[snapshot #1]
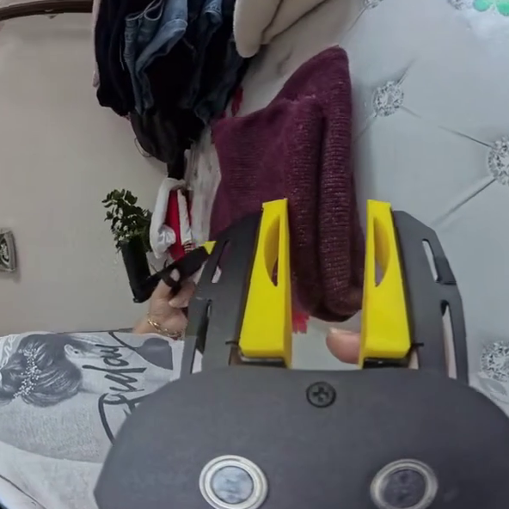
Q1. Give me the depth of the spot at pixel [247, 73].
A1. About 19.2in.

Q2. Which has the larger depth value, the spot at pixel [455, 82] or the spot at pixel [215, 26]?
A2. The spot at pixel [215, 26].

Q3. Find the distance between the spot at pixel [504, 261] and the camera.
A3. About 4.2in.

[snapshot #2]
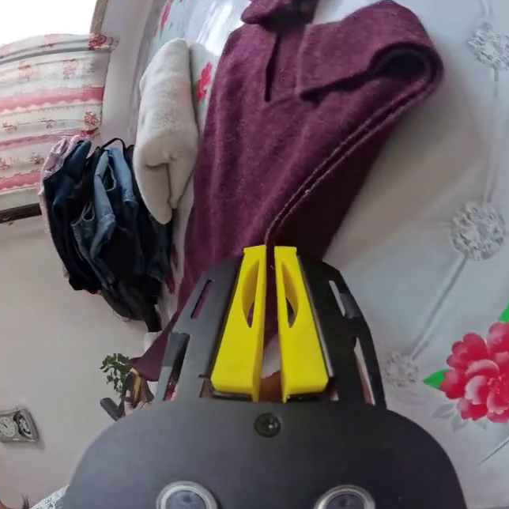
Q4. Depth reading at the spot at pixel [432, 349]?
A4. About 5.0in.

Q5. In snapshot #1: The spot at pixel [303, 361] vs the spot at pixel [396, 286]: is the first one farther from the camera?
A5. Yes.

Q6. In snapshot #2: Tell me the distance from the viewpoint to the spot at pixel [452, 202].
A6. About 4.2in.

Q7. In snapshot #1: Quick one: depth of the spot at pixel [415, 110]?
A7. About 5.8in.

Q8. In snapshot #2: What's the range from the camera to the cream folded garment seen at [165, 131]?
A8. About 13.8in.

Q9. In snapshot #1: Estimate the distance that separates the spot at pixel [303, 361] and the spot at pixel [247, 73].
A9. About 24.6in.

